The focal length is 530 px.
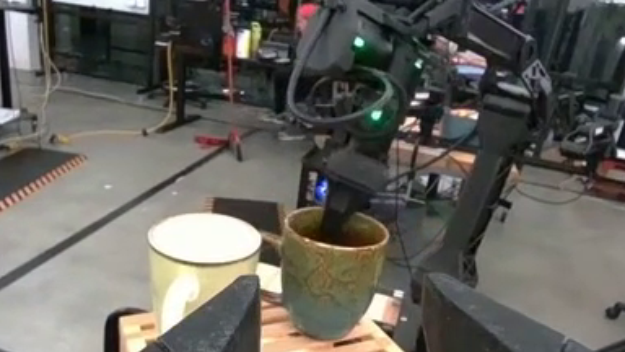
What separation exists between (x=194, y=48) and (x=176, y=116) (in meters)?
0.686

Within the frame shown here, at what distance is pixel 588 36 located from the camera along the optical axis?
486.1cm

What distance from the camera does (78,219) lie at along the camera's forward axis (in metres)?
3.068

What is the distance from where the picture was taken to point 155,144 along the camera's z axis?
15.347 feet

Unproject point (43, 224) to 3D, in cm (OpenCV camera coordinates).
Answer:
(-154.8, 27.6, 294.2)

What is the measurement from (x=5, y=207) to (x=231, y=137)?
212.7cm

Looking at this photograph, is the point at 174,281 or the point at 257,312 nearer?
the point at 257,312

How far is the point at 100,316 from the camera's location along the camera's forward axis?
219.0cm

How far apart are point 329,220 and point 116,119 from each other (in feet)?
16.841

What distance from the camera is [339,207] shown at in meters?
0.530

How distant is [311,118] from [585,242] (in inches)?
148.95

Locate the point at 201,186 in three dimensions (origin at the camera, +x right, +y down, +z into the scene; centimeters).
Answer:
(-81.2, 8.0, 378.8)

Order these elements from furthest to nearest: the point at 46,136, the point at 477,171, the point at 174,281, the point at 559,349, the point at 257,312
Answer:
the point at 46,136 > the point at 477,171 > the point at 174,281 > the point at 257,312 > the point at 559,349

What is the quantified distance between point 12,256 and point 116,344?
2.206 m

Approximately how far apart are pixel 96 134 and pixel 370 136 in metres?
4.738

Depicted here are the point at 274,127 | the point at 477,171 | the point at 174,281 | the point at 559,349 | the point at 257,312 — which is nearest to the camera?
the point at 559,349

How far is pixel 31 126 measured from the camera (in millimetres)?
4603

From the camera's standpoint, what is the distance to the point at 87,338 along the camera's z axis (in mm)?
2044

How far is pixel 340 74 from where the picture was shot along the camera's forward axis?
48.1 cm

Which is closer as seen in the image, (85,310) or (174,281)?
(174,281)

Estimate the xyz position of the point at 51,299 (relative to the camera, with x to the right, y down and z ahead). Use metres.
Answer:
(-1.163, 0.546, 2.260)

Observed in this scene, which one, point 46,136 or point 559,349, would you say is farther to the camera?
point 46,136

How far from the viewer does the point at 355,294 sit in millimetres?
519
